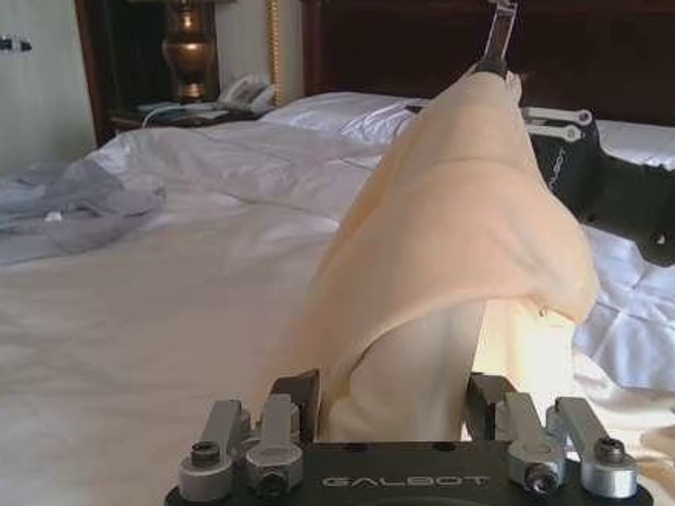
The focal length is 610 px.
Q1. From the camera's viewpoint, is the spot at pixel column 209, row 193 closer in than the spot at pixel column 86, row 62? Yes or no?
A1. Yes.

Q2. Quick one: the spot at pixel column 182, row 63 nearer the lens than the spot at pixel column 402, row 28? Yes or no?
A2. No.

Q3. Depth estimate for the spot at pixel column 211, row 380, please.
A3. 2.2 ft.

Q4. How far would I have to move to get from the spot at pixel column 128, row 71 to the spot at pixel column 263, row 219 in a straight line?
A4. 9.4 ft.

Q5. Does the gap between the lens and the spot at pixel column 128, row 71 exceed 8 ft? Yes or no?
A5. Yes.

Q6. What depth would a depth sensor at the camera report for the spot at pixel column 263, row 219?
A6. 3.6 ft.

